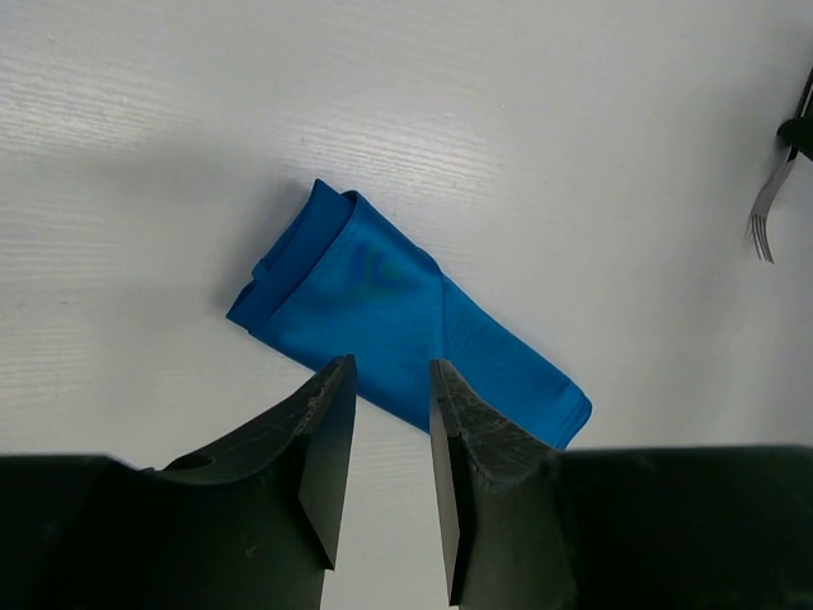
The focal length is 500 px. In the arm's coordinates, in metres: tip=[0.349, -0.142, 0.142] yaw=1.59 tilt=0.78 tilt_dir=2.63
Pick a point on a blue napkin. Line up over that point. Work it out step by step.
Blue napkin: pixel (343, 285)
Going straight down, the gripper lands at: (302, 300)
Offset right in the picture ≈ 0.021 m
Offset up in the picture ≈ 0.006 m
Picture right, in the arm's axes = (cos(yaw), sin(yaw)) = (cos(1.59), sin(1.59)) = (-0.019, 1.000)
Picture up, in the arm's axes = (-sin(yaw), cos(yaw)) = (-1.000, -0.019)
Move = offset right × picture right + offset up × picture up = 0.021 × (-0.019, 1.000) + 0.006 × (-1.000, -0.019) = (-0.006, 0.021) m
New position = tip + move = (0.349, -0.142) + (-0.006, 0.021) = (0.343, -0.121) m
Distance to move = √((-0.006)² + 0.021²) = 0.022 m
Lined up before moving (within 0.02 m)? 0.022 ≥ 0.02, so no
